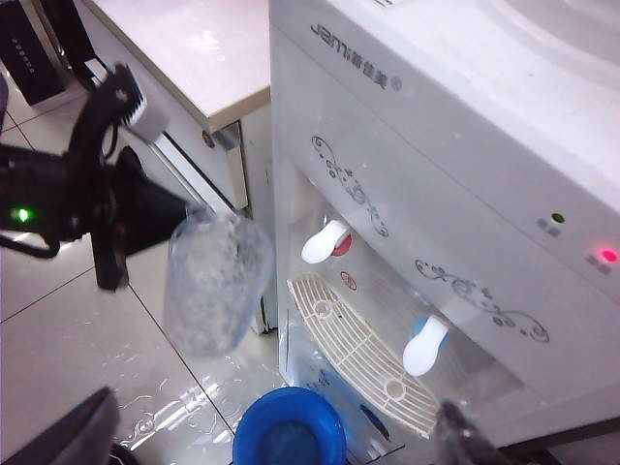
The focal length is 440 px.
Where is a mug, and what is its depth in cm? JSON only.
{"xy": [216, 281], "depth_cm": 31.1}
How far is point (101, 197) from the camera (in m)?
0.31
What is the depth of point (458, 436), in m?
0.09
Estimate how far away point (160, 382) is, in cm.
101.3
